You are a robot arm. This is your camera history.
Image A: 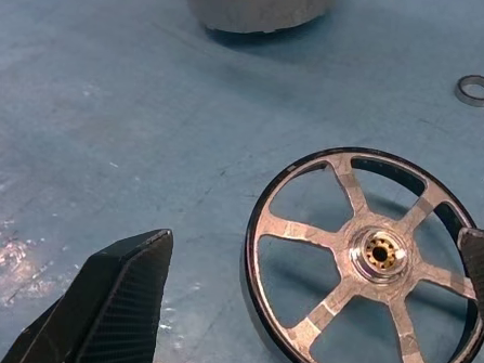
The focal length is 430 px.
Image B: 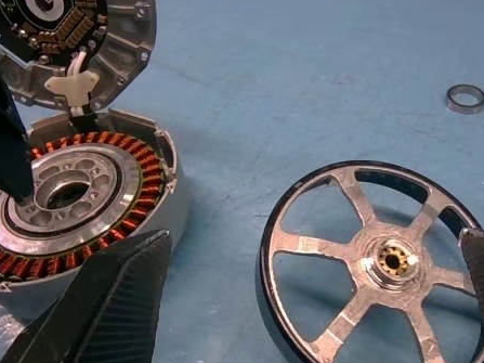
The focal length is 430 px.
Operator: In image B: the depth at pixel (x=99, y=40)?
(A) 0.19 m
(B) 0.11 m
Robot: (A)
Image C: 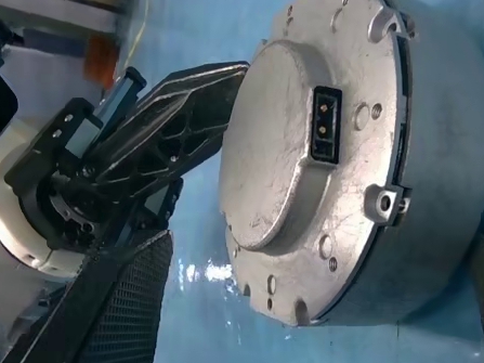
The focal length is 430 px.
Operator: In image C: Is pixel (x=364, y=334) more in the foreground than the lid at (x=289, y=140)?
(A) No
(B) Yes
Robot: (A)
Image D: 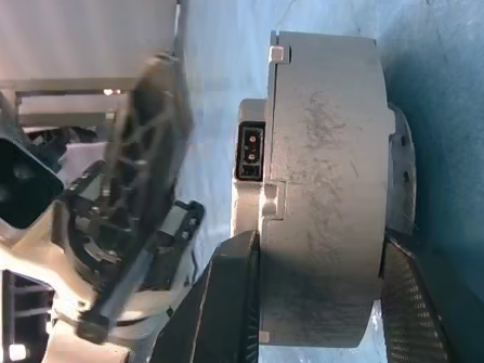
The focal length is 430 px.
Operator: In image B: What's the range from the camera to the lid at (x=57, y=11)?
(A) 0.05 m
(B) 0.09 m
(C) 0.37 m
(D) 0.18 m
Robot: (D)
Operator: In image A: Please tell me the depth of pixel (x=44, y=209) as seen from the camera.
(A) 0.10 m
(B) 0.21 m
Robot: (B)
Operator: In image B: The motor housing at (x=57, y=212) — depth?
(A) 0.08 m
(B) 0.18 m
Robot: (B)
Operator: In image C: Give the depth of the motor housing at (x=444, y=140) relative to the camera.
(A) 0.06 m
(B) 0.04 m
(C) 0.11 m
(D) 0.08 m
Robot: (D)
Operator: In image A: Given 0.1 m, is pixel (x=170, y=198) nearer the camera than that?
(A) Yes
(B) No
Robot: (B)
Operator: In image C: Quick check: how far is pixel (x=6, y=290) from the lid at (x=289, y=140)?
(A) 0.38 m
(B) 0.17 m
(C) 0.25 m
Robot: (B)
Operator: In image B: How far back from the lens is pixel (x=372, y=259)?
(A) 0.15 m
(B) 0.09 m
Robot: (A)
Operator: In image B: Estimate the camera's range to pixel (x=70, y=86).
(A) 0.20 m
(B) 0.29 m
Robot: (A)
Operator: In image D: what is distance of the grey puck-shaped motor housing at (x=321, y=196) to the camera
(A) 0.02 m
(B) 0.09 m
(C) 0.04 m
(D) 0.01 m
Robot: (B)
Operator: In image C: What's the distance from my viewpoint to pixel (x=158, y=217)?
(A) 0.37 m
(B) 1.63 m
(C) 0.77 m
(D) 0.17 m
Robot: (D)
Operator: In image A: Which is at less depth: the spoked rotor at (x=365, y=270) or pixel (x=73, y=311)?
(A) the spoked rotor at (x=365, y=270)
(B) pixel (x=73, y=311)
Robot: (B)
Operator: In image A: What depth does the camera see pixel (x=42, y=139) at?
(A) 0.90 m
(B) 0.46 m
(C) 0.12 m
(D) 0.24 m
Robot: (D)
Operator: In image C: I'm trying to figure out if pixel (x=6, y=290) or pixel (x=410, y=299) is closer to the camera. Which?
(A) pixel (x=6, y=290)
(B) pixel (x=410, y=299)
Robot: (B)
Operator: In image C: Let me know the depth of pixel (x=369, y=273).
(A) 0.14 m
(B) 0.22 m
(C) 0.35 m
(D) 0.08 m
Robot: (D)
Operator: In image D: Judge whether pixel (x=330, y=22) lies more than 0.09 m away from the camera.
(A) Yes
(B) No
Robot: (A)
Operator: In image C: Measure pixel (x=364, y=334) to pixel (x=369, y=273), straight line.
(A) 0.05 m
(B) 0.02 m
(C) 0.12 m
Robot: (A)
